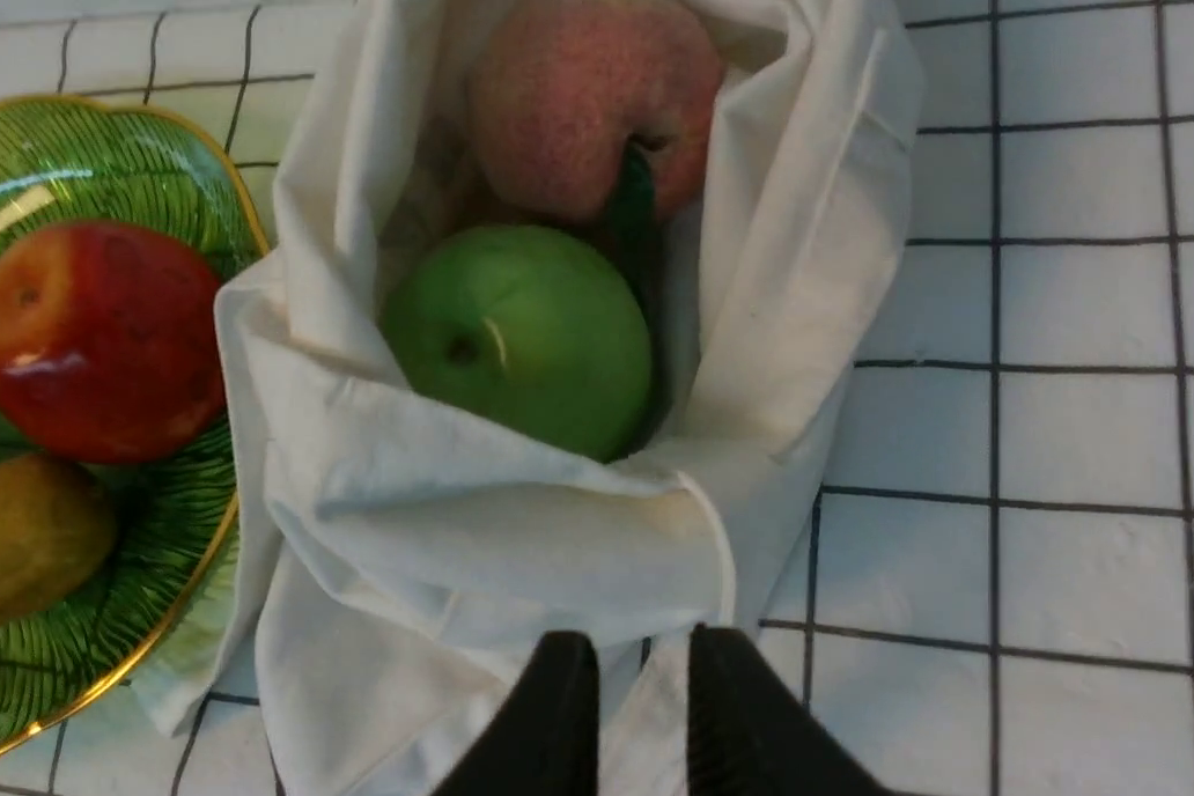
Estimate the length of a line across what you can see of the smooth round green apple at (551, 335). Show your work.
Real size ≈ 7.4 cm
Endpoints: (404, 278), (652, 375)
Size in the image = √((652 - 404)² + (375 - 278)²) = 266 px
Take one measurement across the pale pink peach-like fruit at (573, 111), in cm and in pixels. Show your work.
Real size ≈ 7.4 cm
Endpoints: (465, 111), (713, 111)
Size in the image = 713 - 465 = 248 px
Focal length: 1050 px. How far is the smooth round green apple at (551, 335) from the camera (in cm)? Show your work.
Depth = focal length × real size / size in the image = 1050 × 7.4 / 266 = 29.2 cm
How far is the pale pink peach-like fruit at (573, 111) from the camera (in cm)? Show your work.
Depth = focal length × real size / size in the image = 1050 × 7.4 / 248 = 31.3 cm
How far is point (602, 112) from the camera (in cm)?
30.5
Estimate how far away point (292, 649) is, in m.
0.32
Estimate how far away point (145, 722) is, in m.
0.35
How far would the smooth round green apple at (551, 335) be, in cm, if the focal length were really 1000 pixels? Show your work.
Depth = focal length × real size / size in the image = 1000 × 7.4 / 266 = 27.8 cm
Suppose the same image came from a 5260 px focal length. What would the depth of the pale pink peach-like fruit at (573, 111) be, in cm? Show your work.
Depth = focal length × real size / size in the image = 5260 × 7.4 / 248 = 157.0 cm
